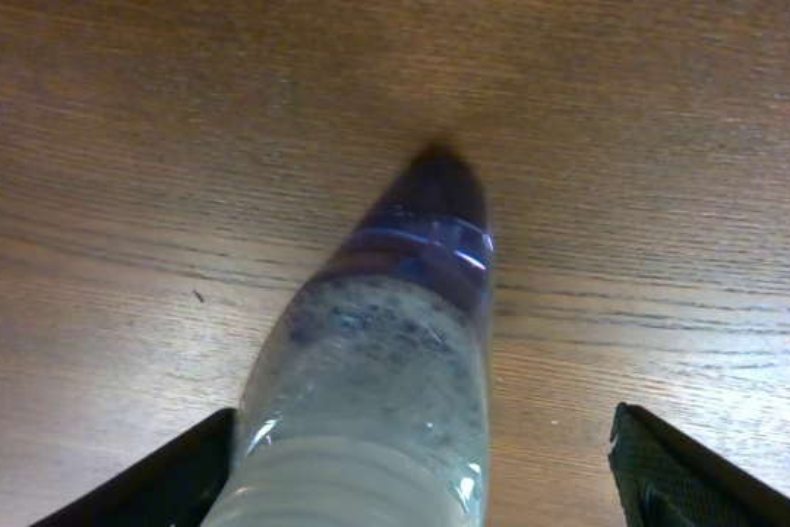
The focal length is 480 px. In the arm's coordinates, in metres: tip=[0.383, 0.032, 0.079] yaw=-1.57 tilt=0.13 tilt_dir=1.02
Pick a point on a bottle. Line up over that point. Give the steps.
Bottle: pixel (362, 439)
Where the gripper would land: (461, 265)
Gap right in the image ≈ -0.009 m
Gap up in the image ≈ 0.013 m (measured in the arm's xy plane; from this camera angle, the point appears below the landing spot)
Image right, in the arm's axes = (cos(yaw), sin(yaw)) = (cos(-1.57), sin(-1.57)) = (0.001, -1.000)
Image up, in the arm's axes = (-sin(yaw), cos(yaw)) = (1.000, 0.001)
Move = gap right × image right + gap up × image up = -0.009 × (0.001, -1.000) + 0.013 × (1.000, 0.001) = (0.013, 0.009) m
Goal = tip + move = (0.383, 0.032) + (0.013, 0.009) = (0.396, 0.041) m
Distance to move = √(0.013² + 0.009²) = 0.016 m
Lined up already (within 0.02 m)? 0.016 < 0.02, so yes
